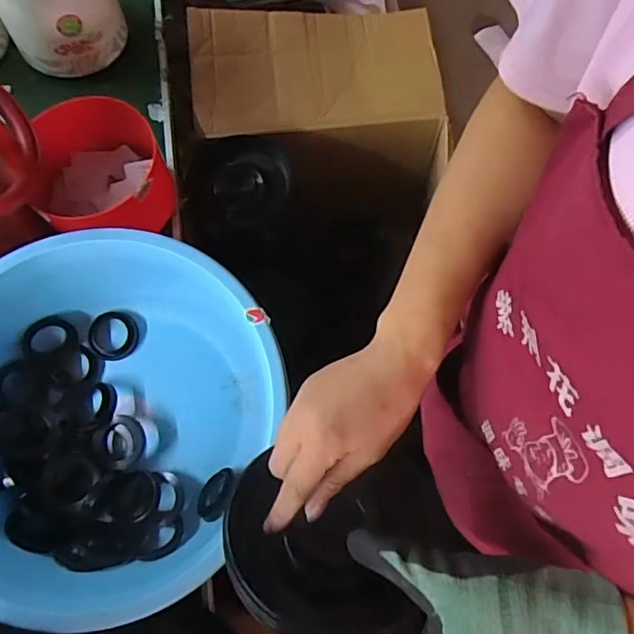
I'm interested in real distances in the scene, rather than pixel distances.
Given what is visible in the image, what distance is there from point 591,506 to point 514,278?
0.132 m

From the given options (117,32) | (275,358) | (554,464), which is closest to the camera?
(554,464)

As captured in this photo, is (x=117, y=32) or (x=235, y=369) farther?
(x=117, y=32)

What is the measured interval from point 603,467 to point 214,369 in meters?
0.470

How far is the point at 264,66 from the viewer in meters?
0.886

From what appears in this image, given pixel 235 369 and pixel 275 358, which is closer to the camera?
pixel 275 358

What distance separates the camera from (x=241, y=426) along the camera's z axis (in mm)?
629

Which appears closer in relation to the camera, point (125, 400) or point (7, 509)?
point (7, 509)

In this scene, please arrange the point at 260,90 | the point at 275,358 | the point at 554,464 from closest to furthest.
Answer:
the point at 554,464 → the point at 275,358 → the point at 260,90

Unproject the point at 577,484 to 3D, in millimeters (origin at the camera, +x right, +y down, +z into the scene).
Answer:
(142, 91, 287)

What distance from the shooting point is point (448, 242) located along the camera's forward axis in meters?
0.371

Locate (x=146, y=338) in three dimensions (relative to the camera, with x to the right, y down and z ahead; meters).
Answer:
(-0.215, 0.027, 0.667)

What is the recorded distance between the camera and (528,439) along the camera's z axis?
32.6cm

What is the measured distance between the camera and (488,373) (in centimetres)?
36.4

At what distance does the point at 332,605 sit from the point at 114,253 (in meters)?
0.415

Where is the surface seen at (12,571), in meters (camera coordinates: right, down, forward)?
(-0.290, 0.242, 0.503)

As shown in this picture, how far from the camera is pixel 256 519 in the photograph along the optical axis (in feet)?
1.276

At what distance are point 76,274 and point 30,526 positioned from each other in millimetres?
272

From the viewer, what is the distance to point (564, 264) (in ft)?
0.833

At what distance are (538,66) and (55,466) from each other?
1.952 ft

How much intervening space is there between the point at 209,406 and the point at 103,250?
0.715ft

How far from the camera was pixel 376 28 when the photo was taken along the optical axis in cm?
89.0

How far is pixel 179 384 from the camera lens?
0.649m
